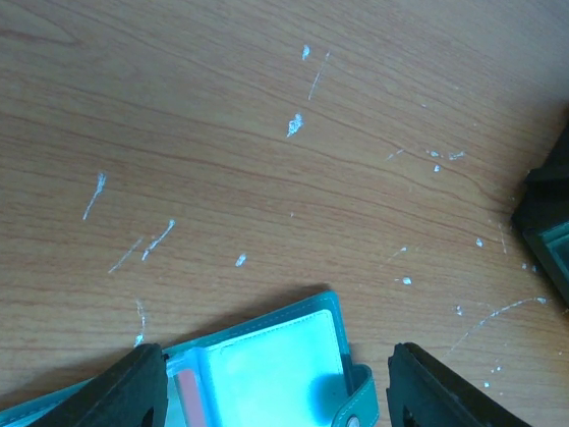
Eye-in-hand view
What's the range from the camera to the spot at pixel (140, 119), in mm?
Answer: Somewhere near 161 mm.
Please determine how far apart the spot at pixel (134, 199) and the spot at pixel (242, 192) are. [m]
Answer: The distance is about 0.047 m.
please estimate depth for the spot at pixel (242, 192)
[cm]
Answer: It's roughly 18.2 cm from the lens.
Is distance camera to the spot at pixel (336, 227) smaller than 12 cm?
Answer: No
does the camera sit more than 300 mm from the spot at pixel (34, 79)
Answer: No
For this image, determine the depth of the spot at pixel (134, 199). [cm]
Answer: The depth is 15.8 cm.
